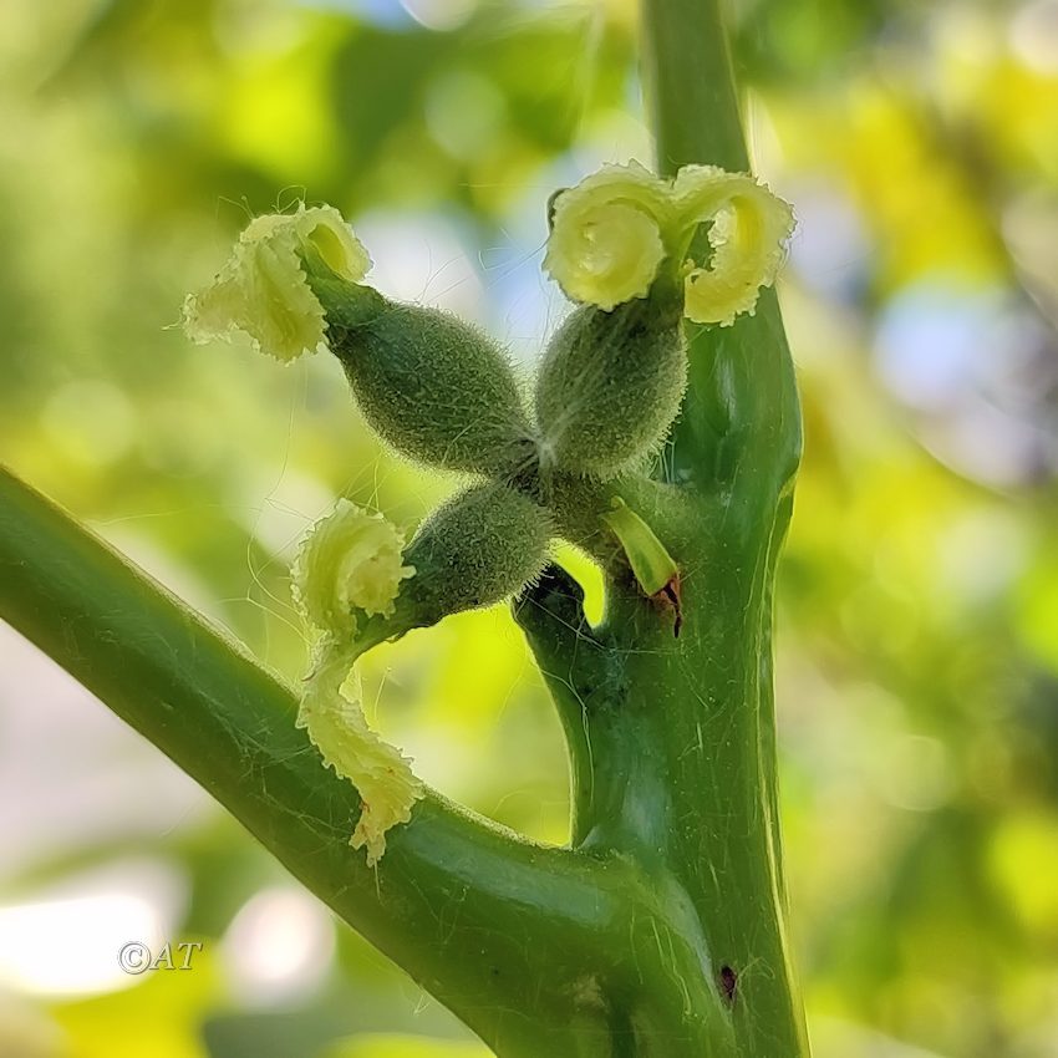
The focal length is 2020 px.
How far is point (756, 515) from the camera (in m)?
0.089
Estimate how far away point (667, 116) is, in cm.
10.3
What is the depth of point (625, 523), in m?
0.082
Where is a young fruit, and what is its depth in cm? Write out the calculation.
Location: (428, 382)
Edges: (309, 275), (530, 467)
Size in the image = √((530 − 309)² + (467 − 275)²) = 293 px
Real size ≈ 1.2 cm
Depth = focal length × real size ÷ size in the image = 2020 × 1.2 ÷ 293 = 8.3 cm
